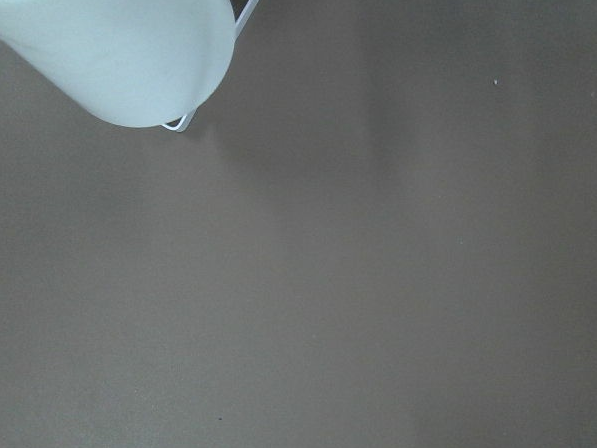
Depth of point (96,365) from the viewer (m)? Return JSON. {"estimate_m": 0.294}
Find the depth of point (332,367). (in m) Return JSON. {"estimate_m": 0.298}
For this image, determine the depth of point (458,375). (in m) Return JSON. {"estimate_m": 0.300}
In three-dimensional space, how far apart are point (25,252) and point (332,367) (m)? Return JSON. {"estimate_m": 0.202}
Find the depth of point (25,252). (in m) Return JSON. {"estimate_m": 0.284}
What's the range from the camera to point (516,229) (m)? Return JSON. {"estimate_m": 0.289}
distance from camera to point (508,358) (m)? Return JSON. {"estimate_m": 0.300}
From where this photo was taken, how far away is point (547,189) (m)? Return JSON. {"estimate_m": 0.287}
